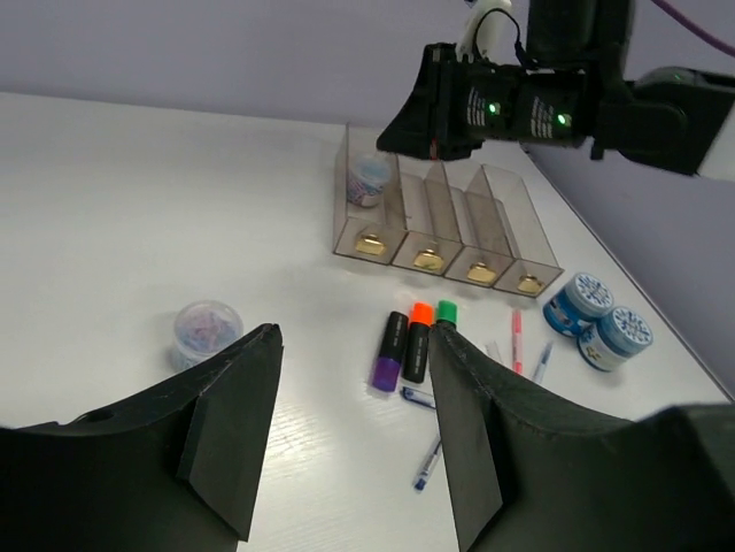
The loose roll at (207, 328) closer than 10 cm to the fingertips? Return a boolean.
false
